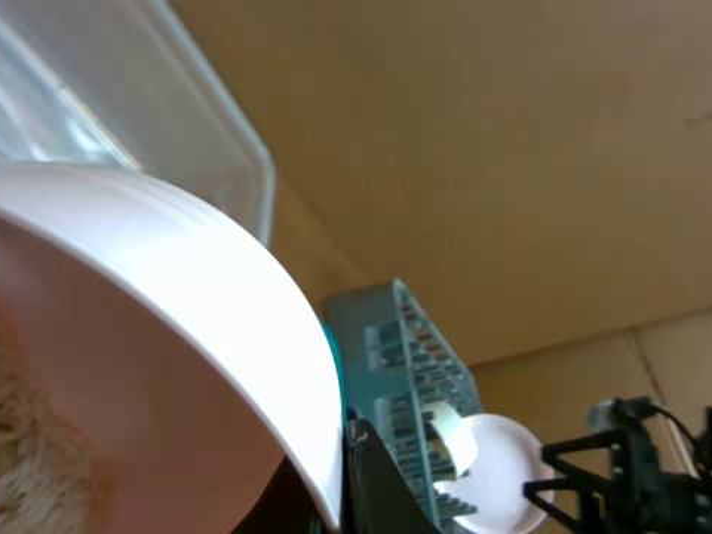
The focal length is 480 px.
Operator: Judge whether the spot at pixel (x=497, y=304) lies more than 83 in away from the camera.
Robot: Nope.
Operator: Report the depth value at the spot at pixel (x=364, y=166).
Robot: 69.8 cm.
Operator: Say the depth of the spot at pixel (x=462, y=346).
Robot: 117.2 cm.
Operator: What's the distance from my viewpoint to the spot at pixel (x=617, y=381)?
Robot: 111.6 cm.
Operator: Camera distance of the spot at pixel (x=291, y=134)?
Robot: 64.3 cm.
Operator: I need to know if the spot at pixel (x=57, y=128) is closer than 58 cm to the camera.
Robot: Yep.
